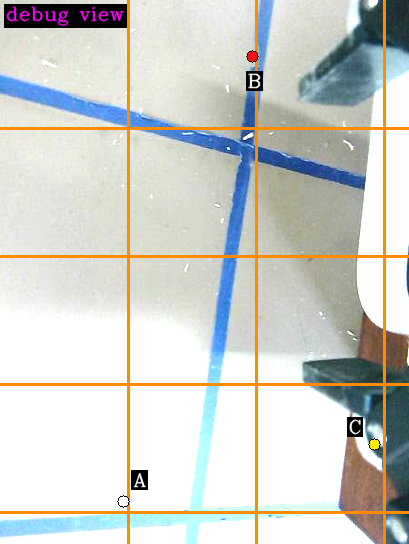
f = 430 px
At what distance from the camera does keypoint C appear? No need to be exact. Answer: around 10 cm
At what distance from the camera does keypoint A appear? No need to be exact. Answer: around 26 cm
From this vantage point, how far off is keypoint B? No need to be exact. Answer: around 28 cm
